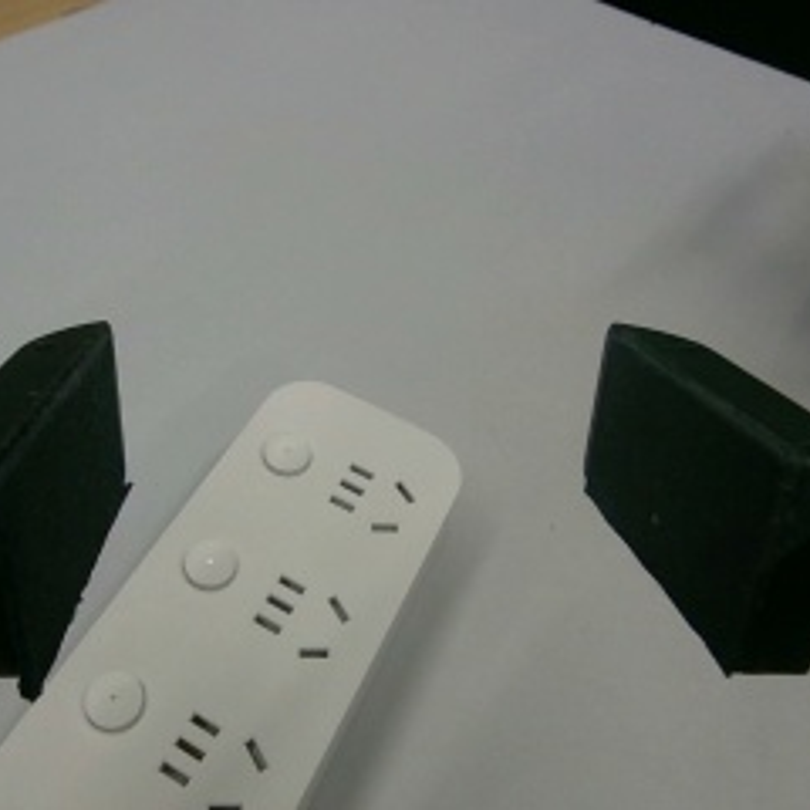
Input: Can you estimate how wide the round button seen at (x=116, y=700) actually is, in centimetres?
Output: roughly 1.4 cm
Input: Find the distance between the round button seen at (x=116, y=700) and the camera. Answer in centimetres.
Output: roughly 17.6 cm
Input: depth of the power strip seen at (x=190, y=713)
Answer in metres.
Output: roughly 0.177 m
